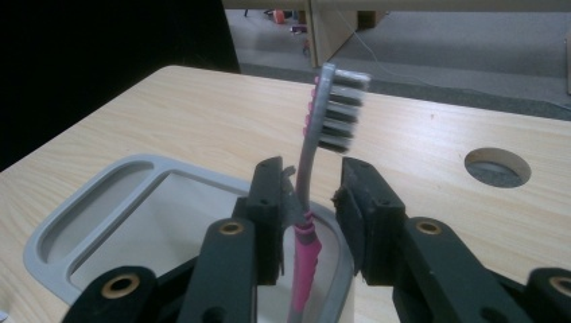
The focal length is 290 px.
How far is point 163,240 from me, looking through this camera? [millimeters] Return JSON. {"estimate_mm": 190}
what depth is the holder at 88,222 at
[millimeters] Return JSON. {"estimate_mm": 158}
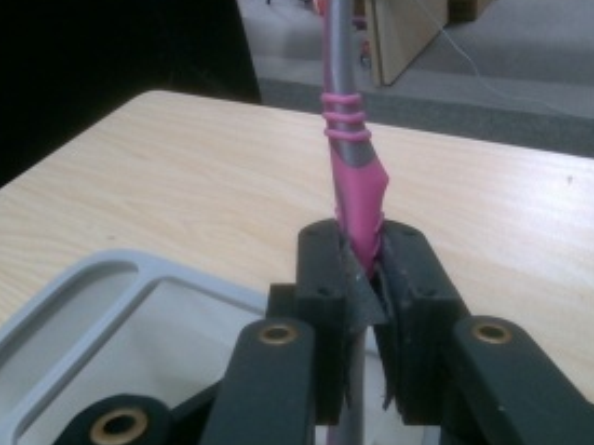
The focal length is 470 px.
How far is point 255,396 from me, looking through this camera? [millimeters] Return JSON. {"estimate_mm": 57}
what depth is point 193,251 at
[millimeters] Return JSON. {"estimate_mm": 347}
